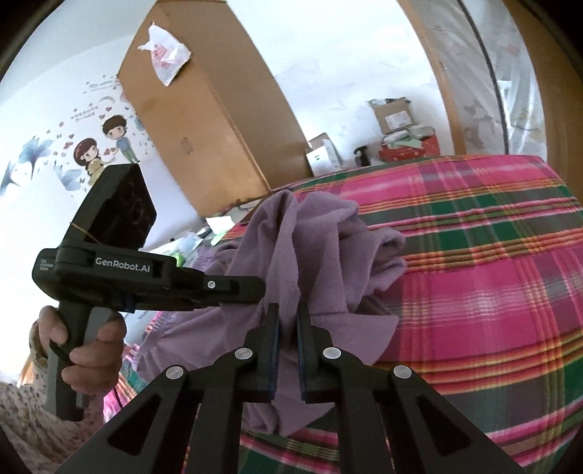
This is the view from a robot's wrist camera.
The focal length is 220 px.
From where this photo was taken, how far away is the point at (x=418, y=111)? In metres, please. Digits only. 0.93
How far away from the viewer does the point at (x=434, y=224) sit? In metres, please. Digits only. 0.26
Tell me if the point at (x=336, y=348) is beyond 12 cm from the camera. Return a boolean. false
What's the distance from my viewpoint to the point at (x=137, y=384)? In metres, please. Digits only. 0.27
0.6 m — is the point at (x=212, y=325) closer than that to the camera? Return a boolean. true
